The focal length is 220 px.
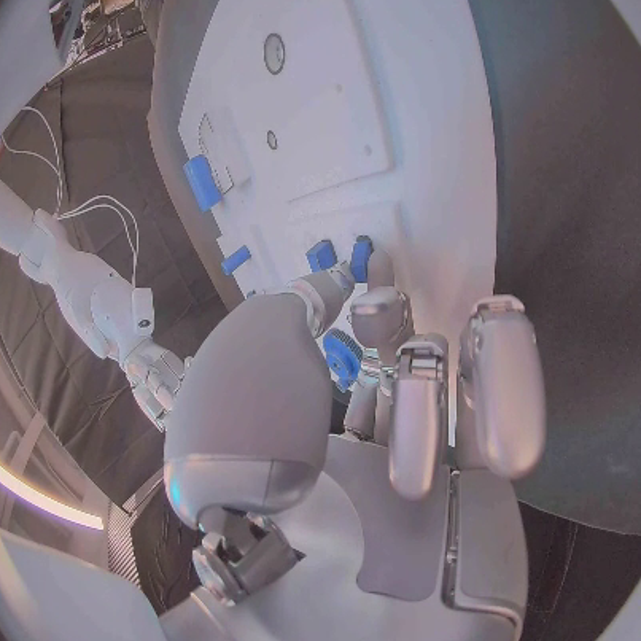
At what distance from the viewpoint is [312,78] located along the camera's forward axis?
9.6cm

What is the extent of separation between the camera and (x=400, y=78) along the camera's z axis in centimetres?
7.4

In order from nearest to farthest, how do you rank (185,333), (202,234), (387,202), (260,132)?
1. (387,202)
2. (260,132)
3. (202,234)
4. (185,333)

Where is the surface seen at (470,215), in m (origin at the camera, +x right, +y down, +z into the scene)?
(0.075, -0.043, 0.088)

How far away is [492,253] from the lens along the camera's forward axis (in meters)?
0.088

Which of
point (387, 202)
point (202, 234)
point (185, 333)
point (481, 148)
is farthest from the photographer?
point (185, 333)

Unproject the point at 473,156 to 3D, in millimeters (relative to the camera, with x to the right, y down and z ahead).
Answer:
(69, -61, 72)

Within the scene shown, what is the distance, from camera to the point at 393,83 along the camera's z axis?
0.077 m

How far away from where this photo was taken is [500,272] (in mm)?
91

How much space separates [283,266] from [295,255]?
3.4 cm

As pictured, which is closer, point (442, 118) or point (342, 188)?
point (442, 118)

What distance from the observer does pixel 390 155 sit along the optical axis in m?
0.096

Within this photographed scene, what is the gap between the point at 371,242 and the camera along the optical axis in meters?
0.132

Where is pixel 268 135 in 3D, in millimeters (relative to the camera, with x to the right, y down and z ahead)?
(-43, -116, 144)

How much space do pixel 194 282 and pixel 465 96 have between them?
136.6cm

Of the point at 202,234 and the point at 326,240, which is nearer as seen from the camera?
the point at 326,240

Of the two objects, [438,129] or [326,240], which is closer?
[438,129]

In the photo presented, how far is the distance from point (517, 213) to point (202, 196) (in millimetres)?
331

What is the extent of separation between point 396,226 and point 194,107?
0.977 feet

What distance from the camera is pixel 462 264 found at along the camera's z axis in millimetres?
104

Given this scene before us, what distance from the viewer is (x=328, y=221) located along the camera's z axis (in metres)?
0.151

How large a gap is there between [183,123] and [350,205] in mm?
330

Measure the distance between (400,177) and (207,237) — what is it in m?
0.486
